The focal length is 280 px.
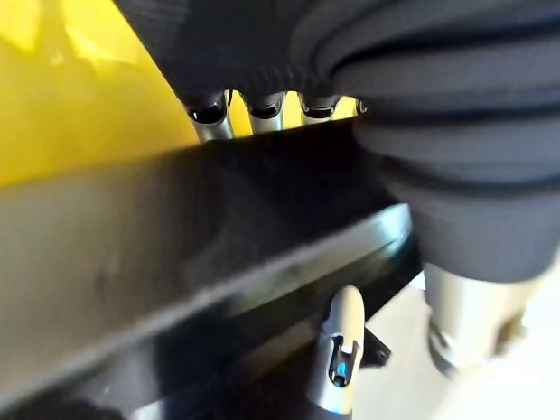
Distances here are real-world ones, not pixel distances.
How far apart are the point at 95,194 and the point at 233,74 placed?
0.057m

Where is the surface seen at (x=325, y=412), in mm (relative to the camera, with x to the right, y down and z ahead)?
(14, 64, 85)

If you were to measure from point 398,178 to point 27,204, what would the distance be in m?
0.109

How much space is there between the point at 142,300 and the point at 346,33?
0.078 m

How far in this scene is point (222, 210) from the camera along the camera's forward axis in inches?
3.74

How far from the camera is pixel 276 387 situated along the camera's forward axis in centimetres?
9.0

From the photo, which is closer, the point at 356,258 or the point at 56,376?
the point at 56,376

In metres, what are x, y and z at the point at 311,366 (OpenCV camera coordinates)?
(0.011, 0.053, 0.093)

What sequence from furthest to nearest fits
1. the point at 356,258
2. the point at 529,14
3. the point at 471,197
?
the point at 356,258, the point at 471,197, the point at 529,14

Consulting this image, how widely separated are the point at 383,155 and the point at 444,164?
17 millimetres

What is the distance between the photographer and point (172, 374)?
0.253ft

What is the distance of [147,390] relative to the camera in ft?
0.246

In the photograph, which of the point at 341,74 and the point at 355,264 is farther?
the point at 355,264

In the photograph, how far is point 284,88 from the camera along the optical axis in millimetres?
89

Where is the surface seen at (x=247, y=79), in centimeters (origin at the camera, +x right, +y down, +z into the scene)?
(-1.0, -3.8, 8.6)

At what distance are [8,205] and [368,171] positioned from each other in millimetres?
122

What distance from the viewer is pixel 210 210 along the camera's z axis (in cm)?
9.4

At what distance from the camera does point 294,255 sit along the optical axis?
88 millimetres

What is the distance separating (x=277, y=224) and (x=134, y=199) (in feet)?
0.155

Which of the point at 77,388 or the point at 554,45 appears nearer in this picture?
the point at 554,45

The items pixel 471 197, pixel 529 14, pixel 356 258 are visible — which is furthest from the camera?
pixel 356 258

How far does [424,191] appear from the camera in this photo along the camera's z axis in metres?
0.069

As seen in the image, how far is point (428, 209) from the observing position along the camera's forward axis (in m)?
0.070
